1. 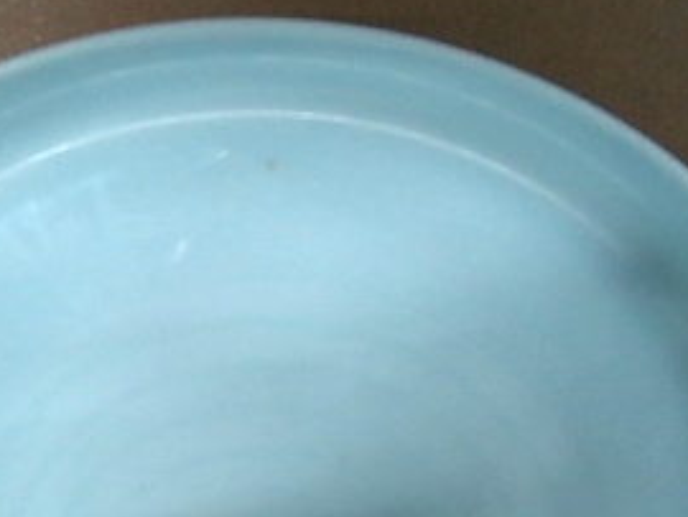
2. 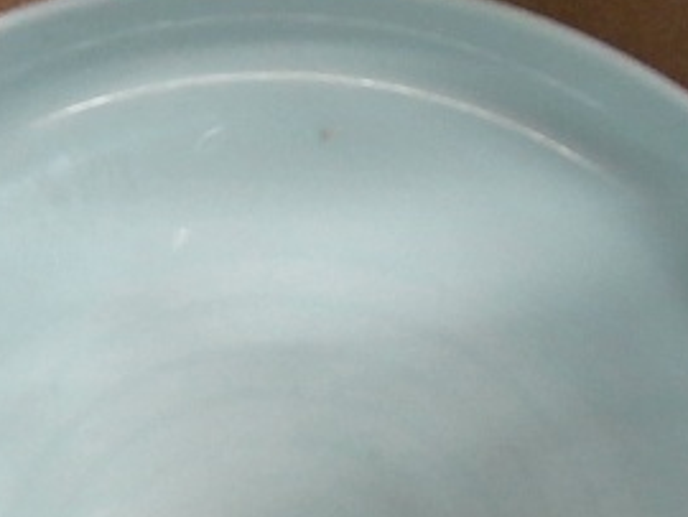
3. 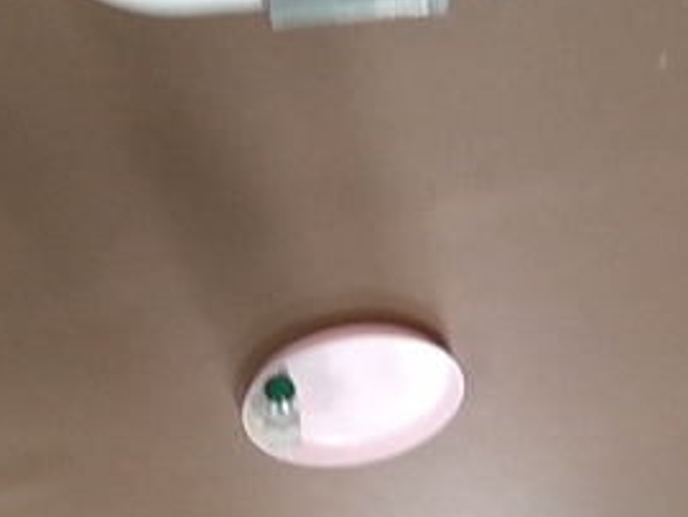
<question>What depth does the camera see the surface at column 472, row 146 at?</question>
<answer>around 631 millimetres</answer>
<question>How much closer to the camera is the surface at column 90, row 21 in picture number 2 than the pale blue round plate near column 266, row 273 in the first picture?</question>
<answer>21 millimetres</answer>
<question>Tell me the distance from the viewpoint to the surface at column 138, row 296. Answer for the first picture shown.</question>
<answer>around 142 millimetres</answer>
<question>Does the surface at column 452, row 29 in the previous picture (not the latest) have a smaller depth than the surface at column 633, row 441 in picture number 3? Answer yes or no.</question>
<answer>yes</answer>
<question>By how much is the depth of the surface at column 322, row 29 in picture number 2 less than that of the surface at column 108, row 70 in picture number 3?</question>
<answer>423 millimetres</answer>
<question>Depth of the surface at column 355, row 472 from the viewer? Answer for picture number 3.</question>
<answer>around 906 millimetres</answer>
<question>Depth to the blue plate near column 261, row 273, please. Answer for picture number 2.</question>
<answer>around 137 millimetres</answer>
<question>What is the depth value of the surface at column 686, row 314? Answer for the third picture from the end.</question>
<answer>around 140 millimetres</answer>
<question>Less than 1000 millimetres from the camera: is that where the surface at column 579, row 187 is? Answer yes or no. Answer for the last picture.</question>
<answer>yes</answer>
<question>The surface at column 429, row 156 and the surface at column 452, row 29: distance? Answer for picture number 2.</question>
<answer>around 18 millimetres</answer>
